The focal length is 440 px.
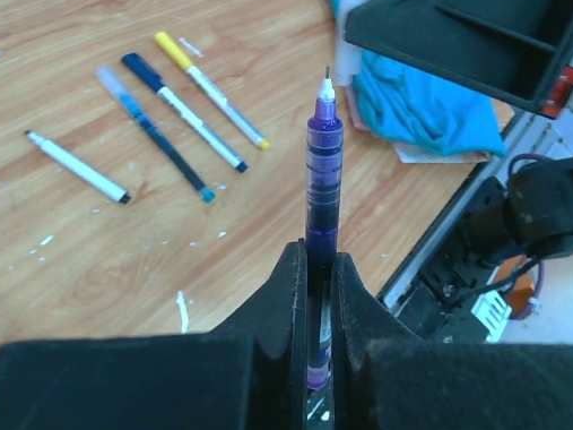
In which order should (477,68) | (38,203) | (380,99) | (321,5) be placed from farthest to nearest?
(321,5), (380,99), (38,203), (477,68)

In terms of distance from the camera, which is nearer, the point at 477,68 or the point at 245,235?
the point at 477,68

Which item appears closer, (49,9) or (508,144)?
(49,9)

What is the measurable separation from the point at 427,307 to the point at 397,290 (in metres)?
0.039

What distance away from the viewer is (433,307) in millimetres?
440

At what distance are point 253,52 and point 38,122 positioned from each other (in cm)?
21.3

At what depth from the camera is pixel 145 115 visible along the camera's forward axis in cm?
37.3

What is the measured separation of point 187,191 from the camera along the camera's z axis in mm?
373

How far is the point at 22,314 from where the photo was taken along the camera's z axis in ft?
0.977

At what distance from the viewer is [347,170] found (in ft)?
1.493

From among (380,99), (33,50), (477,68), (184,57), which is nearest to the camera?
(477,68)

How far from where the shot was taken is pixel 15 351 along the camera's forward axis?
0.037 m

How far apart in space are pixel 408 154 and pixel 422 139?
0.029 meters

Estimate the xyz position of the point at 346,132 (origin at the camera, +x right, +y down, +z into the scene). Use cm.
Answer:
(6.5, -8.9, 47.2)

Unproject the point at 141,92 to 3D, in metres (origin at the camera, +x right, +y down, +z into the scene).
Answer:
(-0.124, -0.106, 0.387)

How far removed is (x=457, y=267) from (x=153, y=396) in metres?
0.458

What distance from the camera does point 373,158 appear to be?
47.6 centimetres

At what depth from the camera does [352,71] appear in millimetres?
171

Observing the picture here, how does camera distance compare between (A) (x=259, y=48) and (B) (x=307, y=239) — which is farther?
(A) (x=259, y=48)

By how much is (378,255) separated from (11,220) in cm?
30.4

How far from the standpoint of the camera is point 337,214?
0.124 meters

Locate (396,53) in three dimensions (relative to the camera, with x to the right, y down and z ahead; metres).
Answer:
(0.042, -0.062, 0.165)

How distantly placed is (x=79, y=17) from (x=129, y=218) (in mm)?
186
